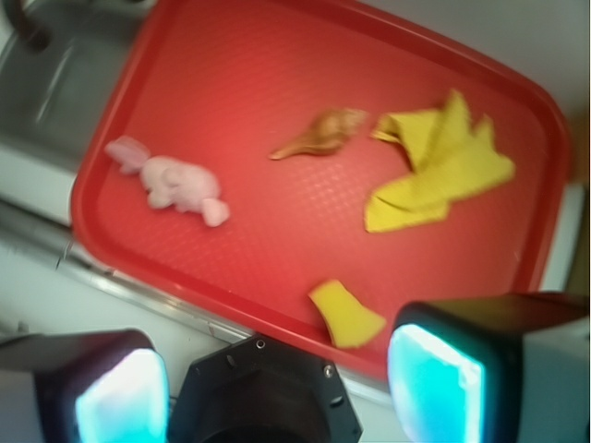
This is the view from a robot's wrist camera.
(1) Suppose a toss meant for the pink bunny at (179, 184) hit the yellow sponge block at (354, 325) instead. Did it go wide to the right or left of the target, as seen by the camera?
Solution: Right.
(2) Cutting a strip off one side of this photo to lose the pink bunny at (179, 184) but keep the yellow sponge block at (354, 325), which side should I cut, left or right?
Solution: Left.
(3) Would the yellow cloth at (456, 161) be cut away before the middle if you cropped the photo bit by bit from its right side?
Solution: Yes.
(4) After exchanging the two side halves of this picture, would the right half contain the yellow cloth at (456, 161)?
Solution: No.
